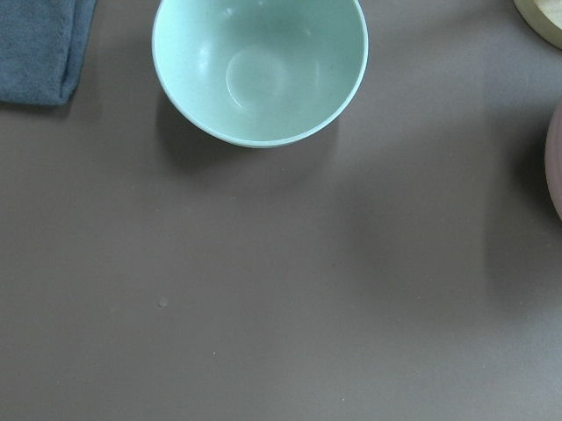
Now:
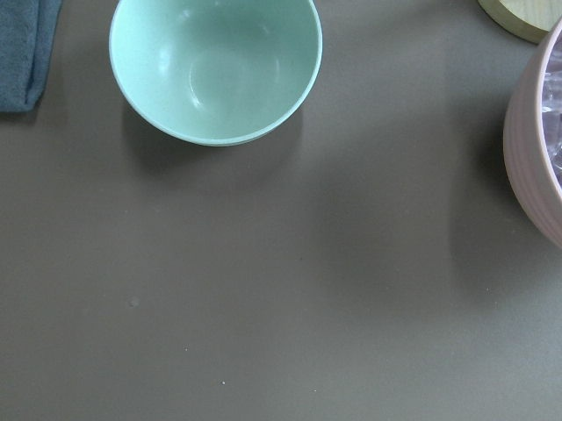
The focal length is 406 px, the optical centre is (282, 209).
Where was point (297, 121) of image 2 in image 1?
[335, 125]
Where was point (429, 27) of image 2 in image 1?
[469, 35]
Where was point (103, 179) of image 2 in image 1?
[135, 176]
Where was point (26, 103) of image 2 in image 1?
[61, 96]
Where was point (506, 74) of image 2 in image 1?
[545, 86]
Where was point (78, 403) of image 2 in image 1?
[103, 404]
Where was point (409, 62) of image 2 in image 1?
[448, 70]
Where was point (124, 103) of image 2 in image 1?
[160, 101]
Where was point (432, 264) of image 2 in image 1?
[465, 275]
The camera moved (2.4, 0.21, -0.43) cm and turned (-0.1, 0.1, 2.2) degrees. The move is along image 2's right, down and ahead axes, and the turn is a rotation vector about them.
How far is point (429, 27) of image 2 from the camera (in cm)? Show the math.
In image 1: (469, 35)
Lens distortion: small
With the camera's turn undone = (469, 35) rotated by (0.1, -0.1, -2.2) degrees = (461, 27)
Parallax in x = 461 - 429 = 32 px
Pixels from centre = 461 - 282 = 179 px
Depth = (focal length · move right - pixels from centre · move ahead) / parallax = (406 · 2.4 - 179 · (-0.43)) / 32 = (974.4 - (-76.97)) / 32 = 1051.37 / 32 = 32.9 cm
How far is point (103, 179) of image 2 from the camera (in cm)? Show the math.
In image 1: (135, 176)
Lens distortion: small
With the camera's turn undone = (135, 176) rotated by (0.1, -0.1, -2.2) degrees = (133, 181)
Parallax in x = 133 - 103 = 30 px
Pixels from centre = 133 - 282 = -149 px
Depth = (focal length · move right - pixels from centre · move ahead) / parallax = (406 · 2.4 - (-149) · (-0.43)) / 30 = (974.4 - 64.07) / 30 = 910.33 / 30 = 30.3 cm
